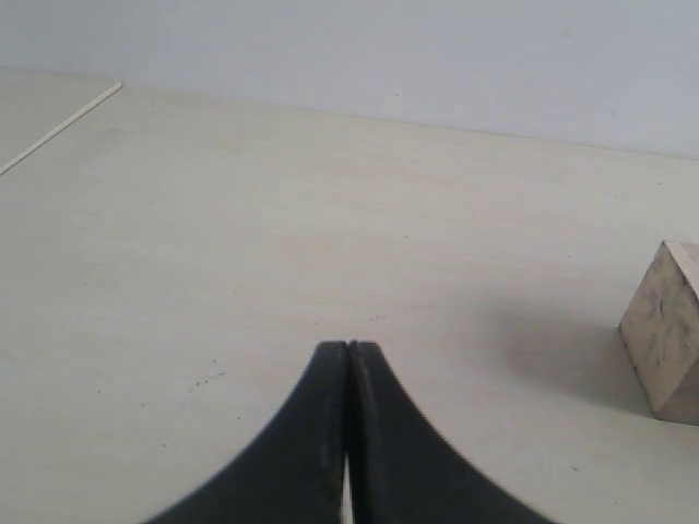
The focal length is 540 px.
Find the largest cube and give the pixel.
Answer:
(665, 332)

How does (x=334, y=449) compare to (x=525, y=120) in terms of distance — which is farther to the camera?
(x=525, y=120)

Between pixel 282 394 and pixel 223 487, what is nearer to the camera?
pixel 223 487

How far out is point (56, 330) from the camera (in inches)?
13.88

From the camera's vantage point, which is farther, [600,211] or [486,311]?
[600,211]

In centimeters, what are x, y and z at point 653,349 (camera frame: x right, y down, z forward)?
(18.6, 6.8, 32.9)

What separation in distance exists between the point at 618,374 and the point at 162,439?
0.913ft

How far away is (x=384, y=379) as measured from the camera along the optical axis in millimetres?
98

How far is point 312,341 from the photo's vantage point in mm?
353

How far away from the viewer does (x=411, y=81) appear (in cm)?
63.5

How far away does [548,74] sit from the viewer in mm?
604

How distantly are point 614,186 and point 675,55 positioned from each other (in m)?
0.156

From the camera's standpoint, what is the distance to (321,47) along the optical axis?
0.632m

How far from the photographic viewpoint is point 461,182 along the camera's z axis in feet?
1.796

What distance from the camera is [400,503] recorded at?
0.062 metres

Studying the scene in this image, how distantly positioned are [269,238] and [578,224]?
0.280 metres

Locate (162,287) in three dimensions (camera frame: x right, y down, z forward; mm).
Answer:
(-134, 36, 390)

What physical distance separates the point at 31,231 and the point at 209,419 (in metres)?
0.244
